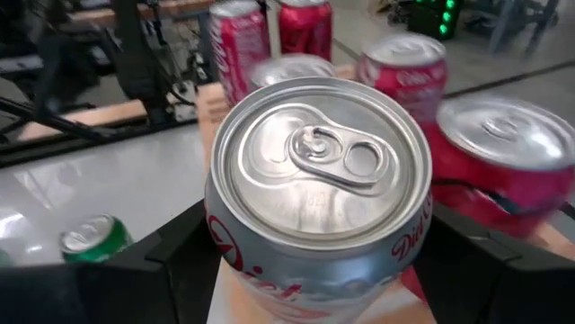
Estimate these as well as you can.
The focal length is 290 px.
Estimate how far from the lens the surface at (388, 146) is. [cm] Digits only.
7.6
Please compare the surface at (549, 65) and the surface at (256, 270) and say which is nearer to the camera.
surface at (256, 270)
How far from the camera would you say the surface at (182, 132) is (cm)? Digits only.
67.4
